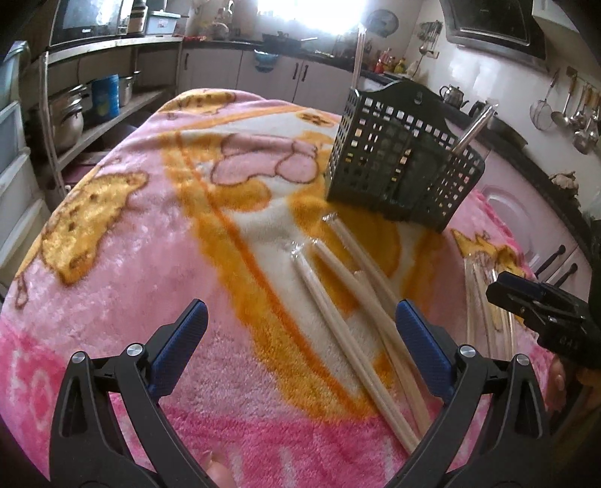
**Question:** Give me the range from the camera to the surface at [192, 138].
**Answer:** 28.2 cm

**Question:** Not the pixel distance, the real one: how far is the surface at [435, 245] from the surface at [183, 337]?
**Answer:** 27.5 cm

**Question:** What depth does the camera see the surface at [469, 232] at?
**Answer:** 30.4 cm

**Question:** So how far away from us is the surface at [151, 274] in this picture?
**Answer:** 14.1 cm

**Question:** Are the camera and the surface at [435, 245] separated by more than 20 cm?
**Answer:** Yep

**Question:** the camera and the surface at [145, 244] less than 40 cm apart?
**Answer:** Yep

